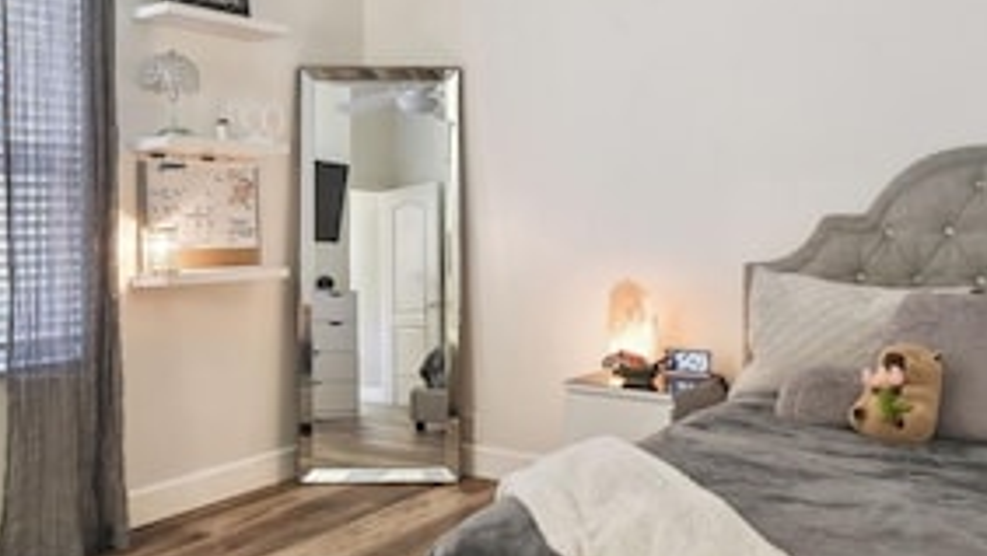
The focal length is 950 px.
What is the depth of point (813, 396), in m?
2.672
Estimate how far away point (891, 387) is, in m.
2.486
